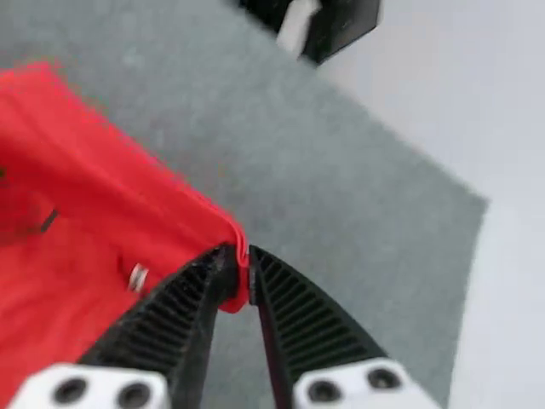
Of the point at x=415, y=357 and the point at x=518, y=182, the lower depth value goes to the point at x=415, y=357.
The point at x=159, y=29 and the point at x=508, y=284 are 516 mm apart.
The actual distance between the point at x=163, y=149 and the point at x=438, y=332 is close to 377 mm.
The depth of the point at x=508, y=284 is 511 mm.
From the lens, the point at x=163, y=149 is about 320 mm away.
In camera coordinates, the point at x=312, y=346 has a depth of 88 mm.
